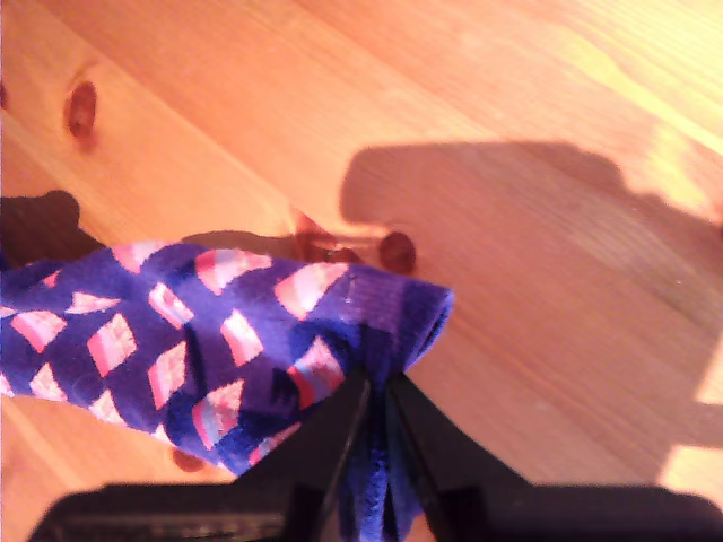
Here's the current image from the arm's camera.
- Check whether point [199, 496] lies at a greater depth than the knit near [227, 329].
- no
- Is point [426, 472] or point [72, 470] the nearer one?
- point [426, 472]
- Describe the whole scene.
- A dark two-fingered gripper is pinching the end of a patterned knit item, which looks like a sock, over a wooden surface. The wood has visible grain and knots. Bright, warm light casts strong shadows across it.
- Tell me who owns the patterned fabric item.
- Can't tell from the photo
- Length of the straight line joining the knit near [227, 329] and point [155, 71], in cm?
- 11.6 cm
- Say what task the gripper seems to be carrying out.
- Picking up or moving a piece of fabric
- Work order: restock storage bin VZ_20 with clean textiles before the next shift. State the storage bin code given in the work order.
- VZ_20
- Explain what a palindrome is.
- A palindrome is a word or phrase that reads the same forwards and backwards, such as "level".
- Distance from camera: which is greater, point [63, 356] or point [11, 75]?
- point [11, 75]
